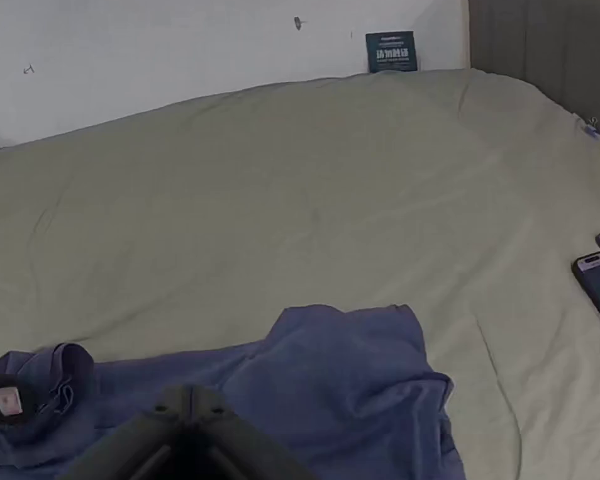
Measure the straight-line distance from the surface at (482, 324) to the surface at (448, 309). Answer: 0.039 m or so.
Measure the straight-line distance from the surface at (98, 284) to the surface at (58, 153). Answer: 0.688 m or so.
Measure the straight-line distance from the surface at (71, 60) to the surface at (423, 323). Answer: 1.295 m or so.
